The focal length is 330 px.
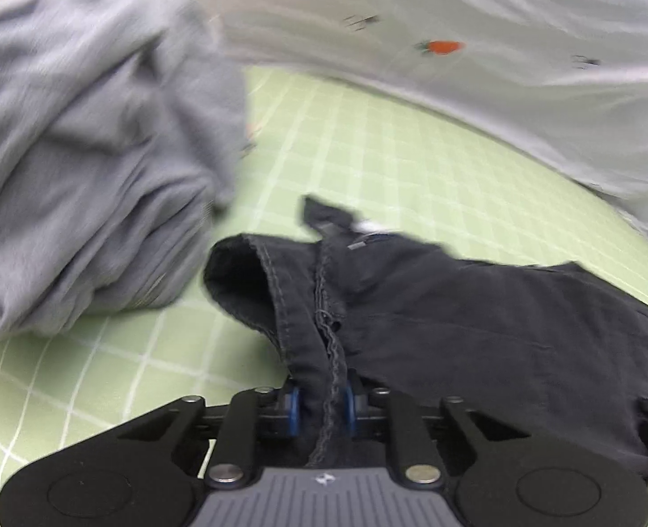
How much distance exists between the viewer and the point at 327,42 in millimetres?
450

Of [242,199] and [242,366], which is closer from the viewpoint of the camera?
[242,366]

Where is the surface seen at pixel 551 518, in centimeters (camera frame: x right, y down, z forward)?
(4.0, 4.3, 3.5)

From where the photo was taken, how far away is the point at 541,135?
0.510 m

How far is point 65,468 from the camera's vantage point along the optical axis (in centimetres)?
4.5

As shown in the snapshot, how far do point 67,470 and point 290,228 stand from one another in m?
0.243

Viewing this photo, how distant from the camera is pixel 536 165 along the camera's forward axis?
1.708 feet

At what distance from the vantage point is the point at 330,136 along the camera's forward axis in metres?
0.385

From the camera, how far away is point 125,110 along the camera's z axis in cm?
13.4

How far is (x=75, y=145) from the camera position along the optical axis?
12.3 centimetres

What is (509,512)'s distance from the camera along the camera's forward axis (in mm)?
40

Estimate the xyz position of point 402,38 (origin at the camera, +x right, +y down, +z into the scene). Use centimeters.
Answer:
(12.2, -35.9, 43.3)

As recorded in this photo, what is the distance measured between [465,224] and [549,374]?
0.617ft

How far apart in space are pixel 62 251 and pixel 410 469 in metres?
0.163

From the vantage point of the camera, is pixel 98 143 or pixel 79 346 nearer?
pixel 98 143

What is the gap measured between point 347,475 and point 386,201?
0.293 meters

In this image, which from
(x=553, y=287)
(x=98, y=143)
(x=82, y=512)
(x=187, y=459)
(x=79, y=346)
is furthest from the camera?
(x=553, y=287)

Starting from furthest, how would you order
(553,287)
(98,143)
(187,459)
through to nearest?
(553,287) → (98,143) → (187,459)

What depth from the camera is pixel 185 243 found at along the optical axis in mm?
202

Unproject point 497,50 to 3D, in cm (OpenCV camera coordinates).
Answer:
(28.6, -36.6, 42.3)

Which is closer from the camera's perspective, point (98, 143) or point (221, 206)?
point (98, 143)

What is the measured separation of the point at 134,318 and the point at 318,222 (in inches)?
6.35

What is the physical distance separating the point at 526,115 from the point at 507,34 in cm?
16.0
